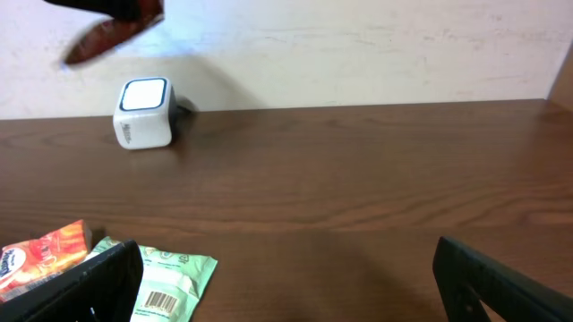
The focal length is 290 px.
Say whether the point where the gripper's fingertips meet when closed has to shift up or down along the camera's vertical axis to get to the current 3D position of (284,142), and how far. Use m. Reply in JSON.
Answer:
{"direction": "up", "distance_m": 0.064}

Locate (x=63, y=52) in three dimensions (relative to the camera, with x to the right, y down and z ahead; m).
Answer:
(-0.425, -0.207, 0.554)

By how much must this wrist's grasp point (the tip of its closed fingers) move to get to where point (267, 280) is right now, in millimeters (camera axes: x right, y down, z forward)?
(-15, 78, 176)

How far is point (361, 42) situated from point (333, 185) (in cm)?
31.3

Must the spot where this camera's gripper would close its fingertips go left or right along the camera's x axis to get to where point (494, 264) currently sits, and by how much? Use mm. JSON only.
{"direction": "right", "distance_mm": 54}

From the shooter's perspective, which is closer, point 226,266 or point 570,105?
point 226,266

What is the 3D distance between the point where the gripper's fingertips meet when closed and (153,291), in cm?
19.2

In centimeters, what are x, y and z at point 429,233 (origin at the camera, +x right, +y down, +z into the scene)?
(15.6, 8.0, 31.1)

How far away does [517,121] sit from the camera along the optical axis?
0.529 metres

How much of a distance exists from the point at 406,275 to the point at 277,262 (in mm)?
122

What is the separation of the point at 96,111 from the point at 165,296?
1.753 ft

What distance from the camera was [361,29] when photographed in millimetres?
536

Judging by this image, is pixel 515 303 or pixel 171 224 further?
pixel 171 224

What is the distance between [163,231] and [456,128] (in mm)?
499

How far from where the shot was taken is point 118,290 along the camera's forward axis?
8.1 cm

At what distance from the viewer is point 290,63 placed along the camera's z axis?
568 mm

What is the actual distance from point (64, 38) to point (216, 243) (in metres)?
0.520

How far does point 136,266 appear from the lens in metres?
0.091

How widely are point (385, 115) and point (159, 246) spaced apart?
1.495 feet

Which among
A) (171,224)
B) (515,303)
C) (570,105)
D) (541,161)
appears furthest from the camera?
(570,105)

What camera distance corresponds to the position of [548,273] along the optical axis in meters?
0.265

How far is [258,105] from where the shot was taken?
2.018ft

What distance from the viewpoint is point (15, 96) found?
1.966ft

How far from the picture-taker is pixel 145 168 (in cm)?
44.2

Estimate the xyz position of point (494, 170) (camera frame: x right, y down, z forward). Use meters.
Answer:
(0.295, 0.015, 0.403)

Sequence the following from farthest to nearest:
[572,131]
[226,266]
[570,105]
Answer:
[570,105], [572,131], [226,266]

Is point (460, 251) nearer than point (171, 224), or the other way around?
point (460, 251)
